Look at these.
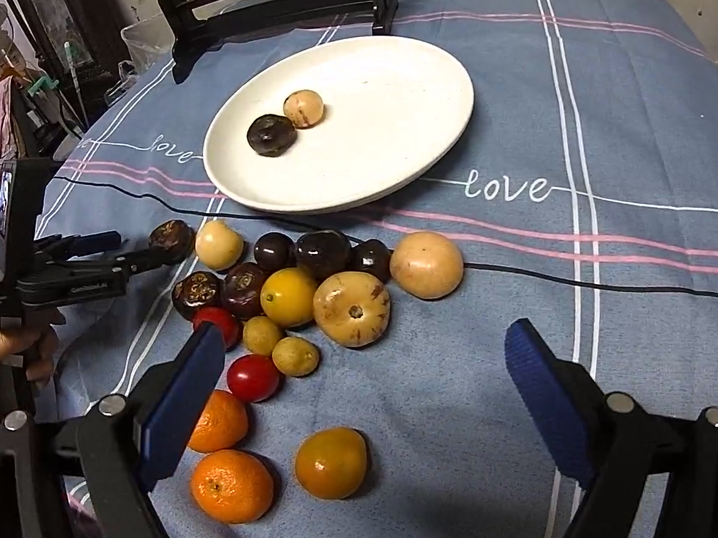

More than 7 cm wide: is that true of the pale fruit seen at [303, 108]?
no

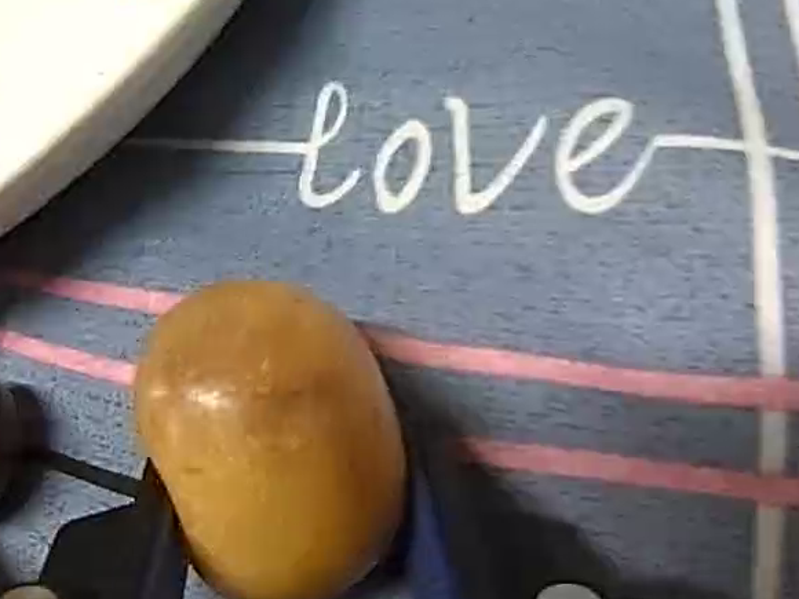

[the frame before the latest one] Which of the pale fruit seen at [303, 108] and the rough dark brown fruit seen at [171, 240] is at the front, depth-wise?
rough dark brown fruit

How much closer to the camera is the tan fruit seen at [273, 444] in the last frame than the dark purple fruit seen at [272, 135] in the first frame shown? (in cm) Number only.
24.2

